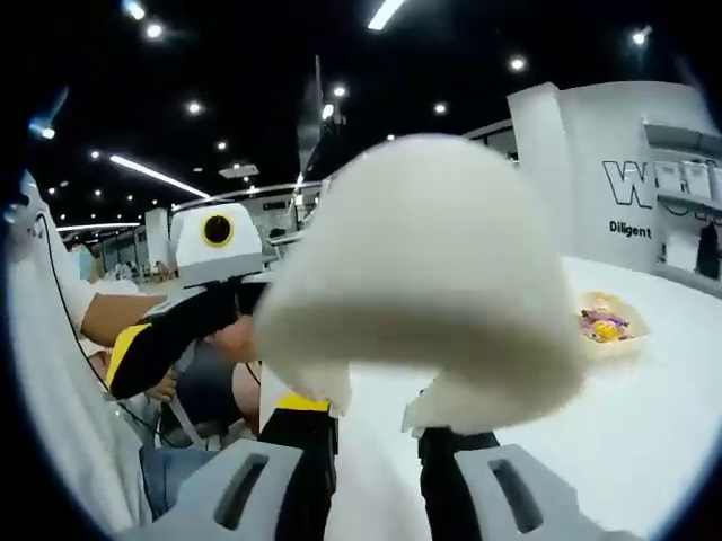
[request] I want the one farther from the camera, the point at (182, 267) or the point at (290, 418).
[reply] The point at (182, 267).
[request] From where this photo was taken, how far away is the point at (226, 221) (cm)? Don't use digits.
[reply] Sixteen centimetres.
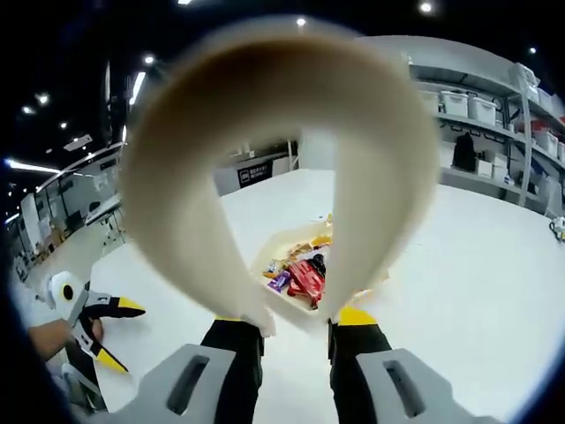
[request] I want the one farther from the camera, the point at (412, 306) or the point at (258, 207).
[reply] The point at (258, 207).
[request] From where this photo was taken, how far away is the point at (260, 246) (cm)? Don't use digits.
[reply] Thirty-nine centimetres.
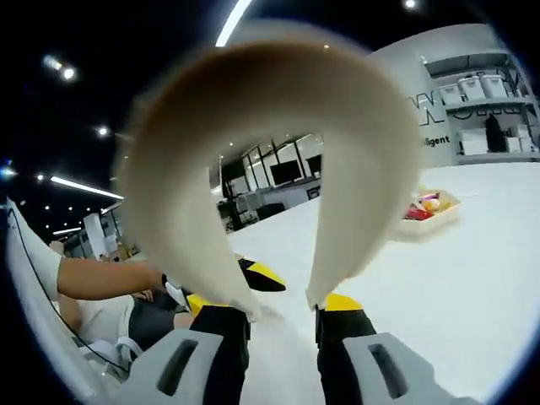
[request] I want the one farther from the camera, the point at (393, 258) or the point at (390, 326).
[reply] The point at (393, 258).
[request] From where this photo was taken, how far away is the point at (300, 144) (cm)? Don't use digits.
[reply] Four hundred thirty-one centimetres.
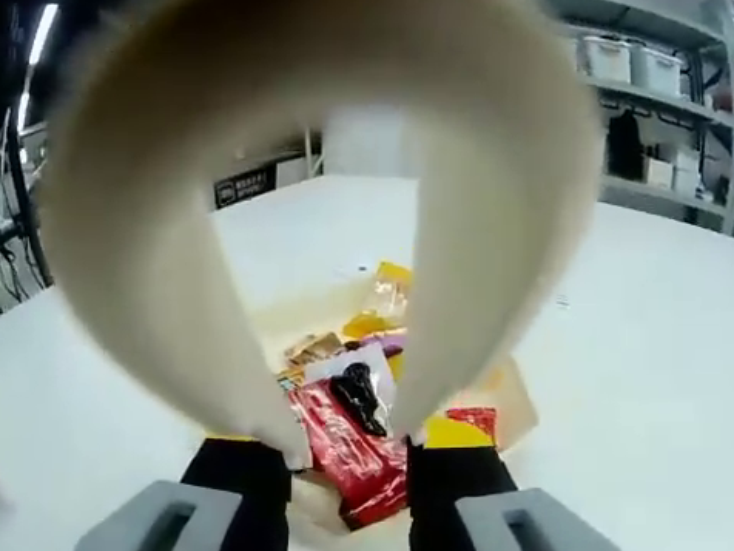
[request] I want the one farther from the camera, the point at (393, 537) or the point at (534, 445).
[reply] The point at (534, 445).
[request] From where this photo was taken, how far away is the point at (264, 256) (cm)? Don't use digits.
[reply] Forty-five centimetres.
